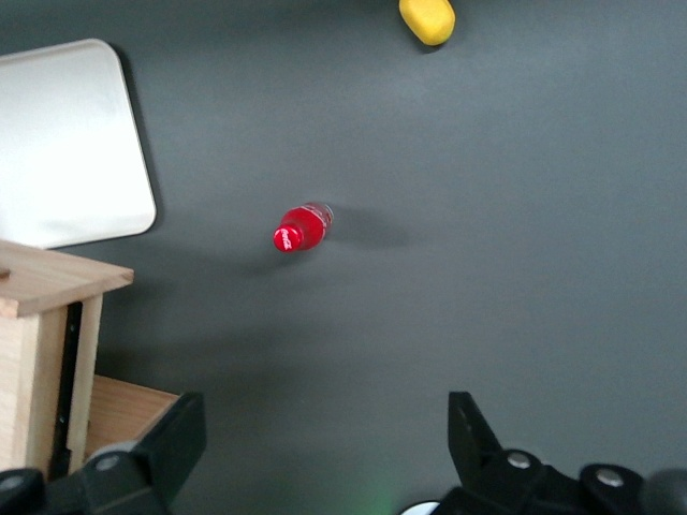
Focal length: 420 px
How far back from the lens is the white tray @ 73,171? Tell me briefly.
Depth: 24 inches.
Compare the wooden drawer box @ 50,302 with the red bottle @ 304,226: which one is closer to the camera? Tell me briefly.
The wooden drawer box, it seems.
